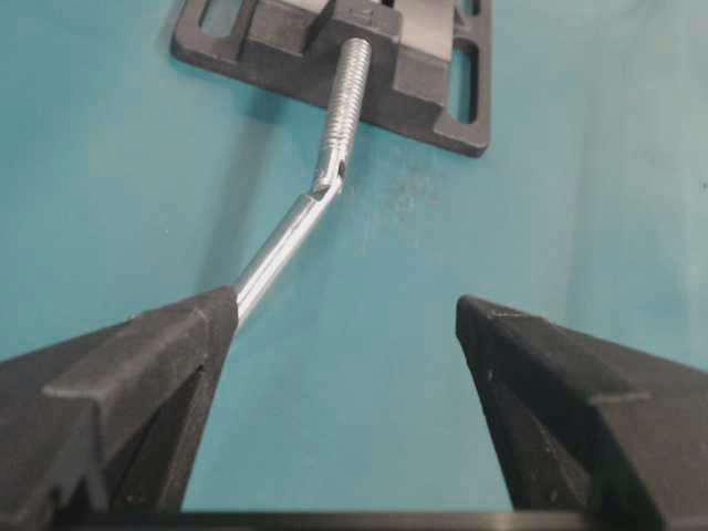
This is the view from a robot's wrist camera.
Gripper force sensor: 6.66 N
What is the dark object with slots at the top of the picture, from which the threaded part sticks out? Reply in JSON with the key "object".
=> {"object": "dark grey vise"}
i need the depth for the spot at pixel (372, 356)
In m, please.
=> Approx. 0.287 m
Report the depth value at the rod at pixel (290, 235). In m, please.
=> Approx. 0.262 m
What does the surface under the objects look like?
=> A smooth teal surface with some scuffs
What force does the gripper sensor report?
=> 6.66 N
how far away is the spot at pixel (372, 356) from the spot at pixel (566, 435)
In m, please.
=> Approx. 0.182 m
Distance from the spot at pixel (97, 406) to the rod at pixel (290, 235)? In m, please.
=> Approx. 0.175 m
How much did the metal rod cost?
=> Can't tell from the photo
